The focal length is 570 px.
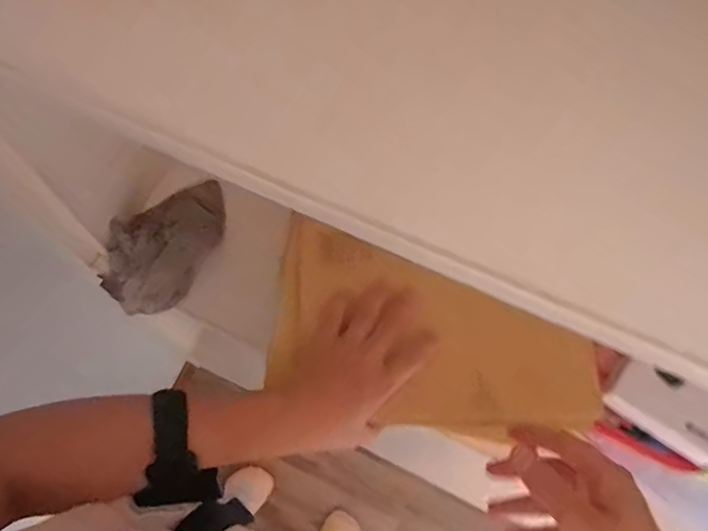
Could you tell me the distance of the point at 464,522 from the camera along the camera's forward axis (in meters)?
1.348

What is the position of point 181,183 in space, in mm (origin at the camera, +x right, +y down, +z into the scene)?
(-234, -111, 749)

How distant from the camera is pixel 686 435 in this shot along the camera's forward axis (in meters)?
0.523

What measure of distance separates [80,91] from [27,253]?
0.594 ft

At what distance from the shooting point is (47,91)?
1.395ft

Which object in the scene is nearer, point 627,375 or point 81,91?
point 81,91

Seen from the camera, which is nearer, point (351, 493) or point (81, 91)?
point (81, 91)

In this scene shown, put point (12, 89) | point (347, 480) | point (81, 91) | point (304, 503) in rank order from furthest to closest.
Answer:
point (347, 480)
point (304, 503)
point (81, 91)
point (12, 89)

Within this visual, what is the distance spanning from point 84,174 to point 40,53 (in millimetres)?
153

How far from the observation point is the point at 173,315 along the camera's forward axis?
1.027m

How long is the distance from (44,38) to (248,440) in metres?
0.333

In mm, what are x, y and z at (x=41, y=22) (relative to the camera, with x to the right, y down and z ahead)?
(-216, -168, 372)

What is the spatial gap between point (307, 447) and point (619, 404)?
0.932ft

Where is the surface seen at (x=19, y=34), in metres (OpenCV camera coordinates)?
(-0.227, -0.157, 0.364)

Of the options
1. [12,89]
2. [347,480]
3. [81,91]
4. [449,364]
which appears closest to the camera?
[12,89]

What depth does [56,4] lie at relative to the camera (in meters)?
0.371

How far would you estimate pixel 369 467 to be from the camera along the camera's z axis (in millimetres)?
1478

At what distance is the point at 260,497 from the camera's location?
1333mm

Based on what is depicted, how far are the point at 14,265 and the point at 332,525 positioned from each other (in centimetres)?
102.2

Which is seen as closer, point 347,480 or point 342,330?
point 342,330

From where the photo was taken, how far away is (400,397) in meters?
0.516

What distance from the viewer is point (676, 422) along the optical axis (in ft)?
1.704

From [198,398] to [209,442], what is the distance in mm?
34
